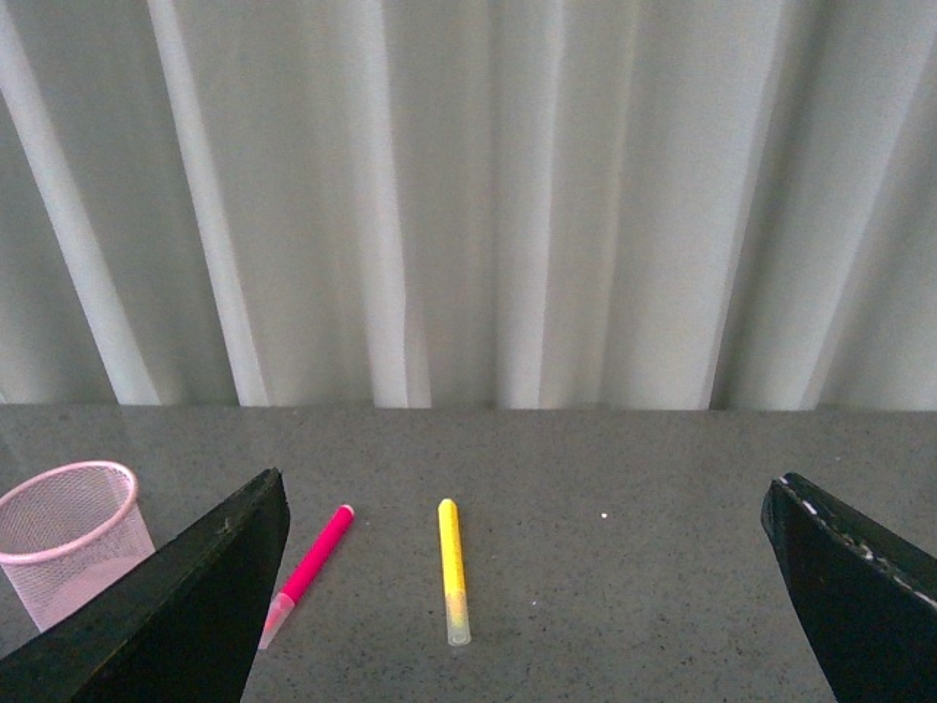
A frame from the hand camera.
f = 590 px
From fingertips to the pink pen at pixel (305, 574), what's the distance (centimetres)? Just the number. 38.6
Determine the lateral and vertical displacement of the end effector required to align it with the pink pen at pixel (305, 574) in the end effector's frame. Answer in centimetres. 13.2 to the left; 28.9 down
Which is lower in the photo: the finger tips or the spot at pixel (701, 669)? the spot at pixel (701, 669)
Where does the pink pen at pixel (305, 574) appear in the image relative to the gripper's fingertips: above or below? below
